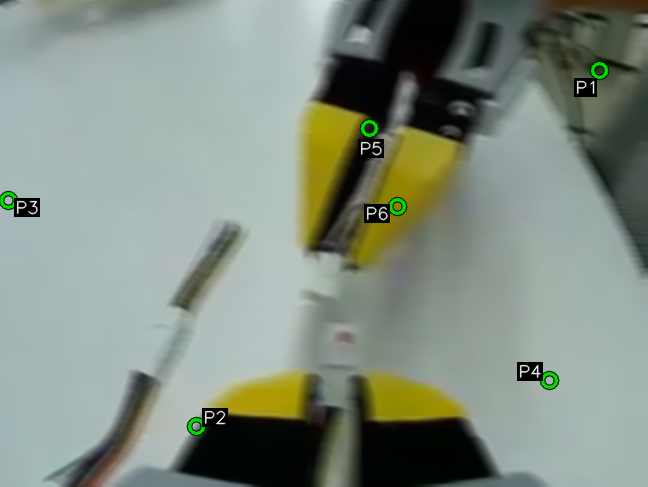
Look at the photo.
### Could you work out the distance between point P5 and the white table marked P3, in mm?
256

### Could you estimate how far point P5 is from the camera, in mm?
139

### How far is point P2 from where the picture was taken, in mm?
150

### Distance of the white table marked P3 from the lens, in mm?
234

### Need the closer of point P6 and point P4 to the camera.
point P6

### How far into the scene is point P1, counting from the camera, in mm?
2658

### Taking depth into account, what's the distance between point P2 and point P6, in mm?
113

